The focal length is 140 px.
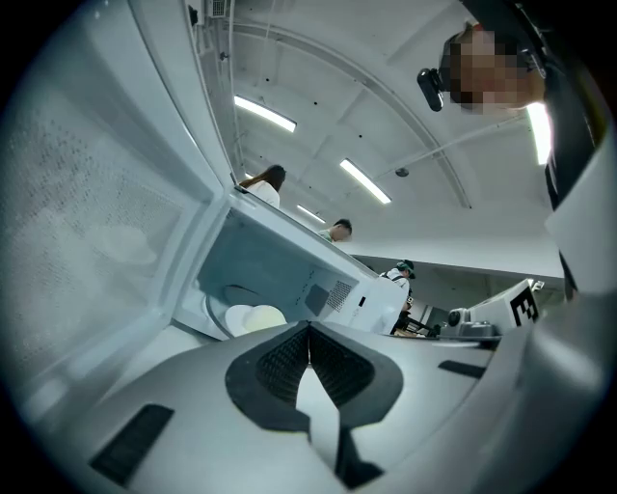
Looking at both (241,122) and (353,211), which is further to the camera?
(353,211)

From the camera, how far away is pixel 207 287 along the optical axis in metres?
0.282

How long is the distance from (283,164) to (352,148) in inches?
98.71

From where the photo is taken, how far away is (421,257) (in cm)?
259.7

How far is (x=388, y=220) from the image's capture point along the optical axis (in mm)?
3764

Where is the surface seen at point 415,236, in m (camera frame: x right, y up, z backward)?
(2.509, 0.259, -2.890)

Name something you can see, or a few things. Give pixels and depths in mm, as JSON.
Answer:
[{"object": "plate", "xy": [229, 315], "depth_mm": 211}, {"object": "open white microwave", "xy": [381, 302], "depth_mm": 279}]

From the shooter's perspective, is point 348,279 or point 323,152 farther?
point 323,152

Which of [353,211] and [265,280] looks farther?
[353,211]

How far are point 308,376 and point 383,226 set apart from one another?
14.133ft

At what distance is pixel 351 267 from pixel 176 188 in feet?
0.920

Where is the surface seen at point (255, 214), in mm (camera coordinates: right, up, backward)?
(-77, 50, -209)

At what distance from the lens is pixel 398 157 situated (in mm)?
2296

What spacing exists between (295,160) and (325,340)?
4760 millimetres

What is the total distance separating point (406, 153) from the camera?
2122 millimetres

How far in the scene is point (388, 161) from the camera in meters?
2.513

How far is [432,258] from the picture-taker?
7.844 feet

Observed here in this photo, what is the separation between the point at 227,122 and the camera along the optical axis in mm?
2757
